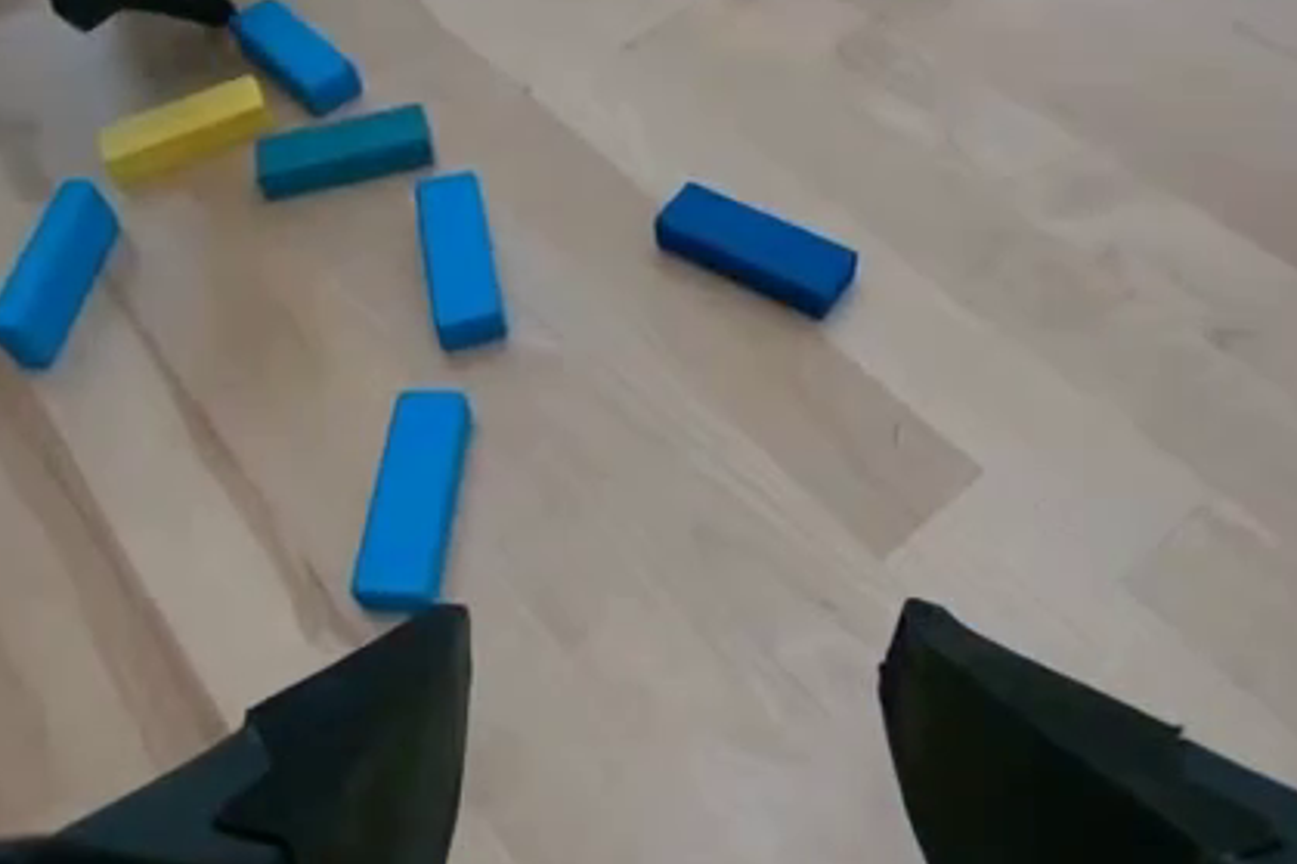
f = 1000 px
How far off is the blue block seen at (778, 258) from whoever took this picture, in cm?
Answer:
Close to 36 cm.
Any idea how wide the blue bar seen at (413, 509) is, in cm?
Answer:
It measures about 3 cm.
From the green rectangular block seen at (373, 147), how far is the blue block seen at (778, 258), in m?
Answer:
About 0.18 m, straight-line.
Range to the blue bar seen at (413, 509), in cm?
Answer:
32 cm, roughly.
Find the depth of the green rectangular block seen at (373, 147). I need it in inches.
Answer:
The depth is 16 in.
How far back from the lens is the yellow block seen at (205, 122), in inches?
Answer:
Its depth is about 17 in.
